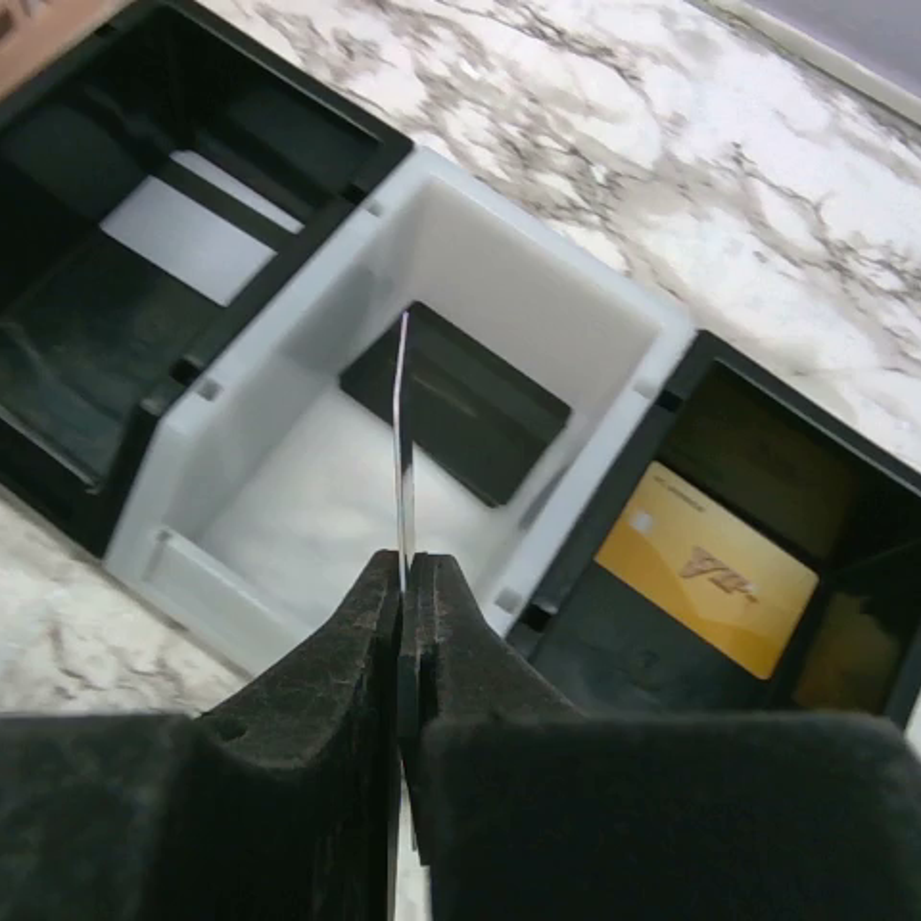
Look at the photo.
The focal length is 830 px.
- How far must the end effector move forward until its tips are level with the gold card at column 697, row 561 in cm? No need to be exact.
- 11 cm
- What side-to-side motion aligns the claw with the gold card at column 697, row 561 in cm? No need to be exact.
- right 11 cm
